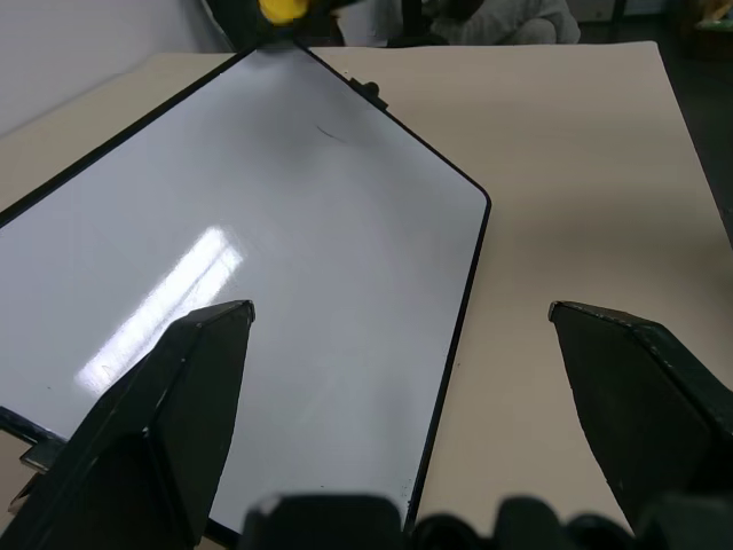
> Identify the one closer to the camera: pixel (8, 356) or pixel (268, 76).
Pixel (8, 356) is in front.
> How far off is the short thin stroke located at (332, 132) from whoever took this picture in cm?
It's about 27.6 cm away.
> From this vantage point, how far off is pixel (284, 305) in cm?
The depth is 20.3 cm.
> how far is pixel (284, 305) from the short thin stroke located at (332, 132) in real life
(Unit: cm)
~12.7 cm
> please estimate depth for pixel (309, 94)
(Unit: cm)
I'd estimate 27.7 cm.
